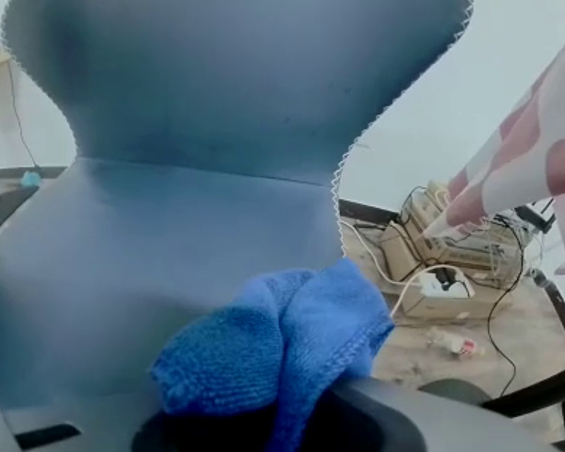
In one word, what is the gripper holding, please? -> Cloth
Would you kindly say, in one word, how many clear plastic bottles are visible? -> One
Range to the spot at (201, 289), in centimetres? A rough figure will do. -> Approximately 14 cm.
Range to the spot at (455, 288), in centimetres? A rough figure will do. -> Around 55 cm.
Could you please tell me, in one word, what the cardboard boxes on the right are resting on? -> Floor
Work out how far the spot at (307, 118) is from the camera's viewpoint. (in centimetres) A rough figure will do. -> The depth is 21 cm.
